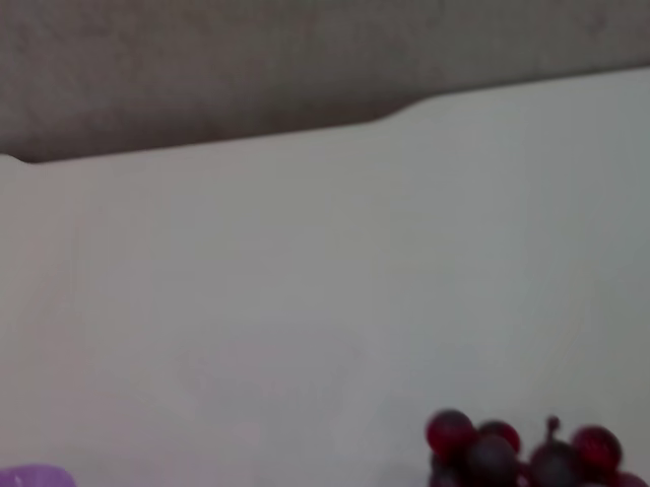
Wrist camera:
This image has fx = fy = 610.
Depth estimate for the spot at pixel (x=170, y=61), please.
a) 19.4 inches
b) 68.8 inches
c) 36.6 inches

a)

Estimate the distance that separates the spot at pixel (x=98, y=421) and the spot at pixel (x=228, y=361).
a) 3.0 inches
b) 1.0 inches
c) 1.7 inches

a)

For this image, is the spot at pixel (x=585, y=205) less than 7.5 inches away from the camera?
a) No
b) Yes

a)

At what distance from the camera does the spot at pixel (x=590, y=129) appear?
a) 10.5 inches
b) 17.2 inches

b)

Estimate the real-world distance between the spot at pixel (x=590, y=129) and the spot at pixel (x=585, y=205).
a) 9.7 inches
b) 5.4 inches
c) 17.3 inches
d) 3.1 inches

d)

